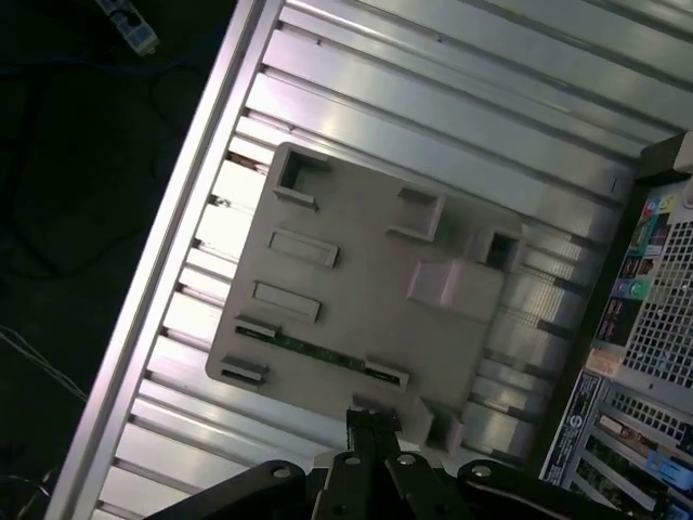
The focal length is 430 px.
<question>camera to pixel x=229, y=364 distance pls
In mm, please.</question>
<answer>Around 333 millimeters.</answer>
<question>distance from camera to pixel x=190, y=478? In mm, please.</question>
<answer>Around 364 millimeters.</answer>
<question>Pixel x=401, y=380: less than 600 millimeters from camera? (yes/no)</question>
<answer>Yes.</answer>
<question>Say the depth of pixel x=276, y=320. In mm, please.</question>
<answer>Around 354 millimeters.</answer>
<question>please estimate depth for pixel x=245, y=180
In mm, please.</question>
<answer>Around 362 millimeters.</answer>
